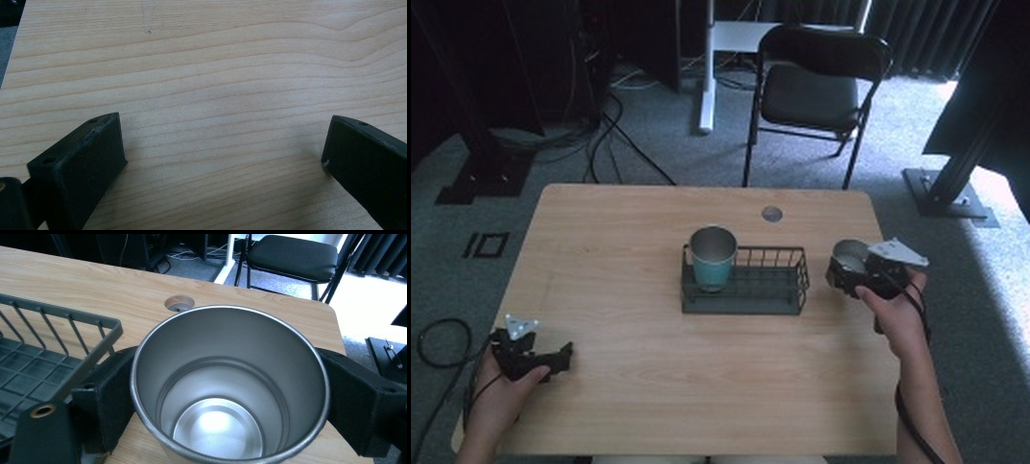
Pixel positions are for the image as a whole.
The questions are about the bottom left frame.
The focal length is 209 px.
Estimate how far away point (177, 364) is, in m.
0.11
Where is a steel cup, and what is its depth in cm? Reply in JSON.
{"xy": [229, 392], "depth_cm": 12.8}
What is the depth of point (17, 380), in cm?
18.4
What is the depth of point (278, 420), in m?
0.10
